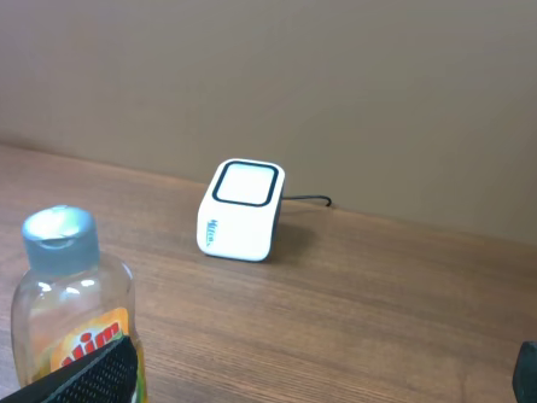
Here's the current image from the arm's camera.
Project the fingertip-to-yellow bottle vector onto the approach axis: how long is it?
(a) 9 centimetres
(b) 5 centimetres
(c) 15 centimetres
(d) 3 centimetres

a

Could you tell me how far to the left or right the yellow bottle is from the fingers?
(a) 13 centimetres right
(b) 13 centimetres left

b

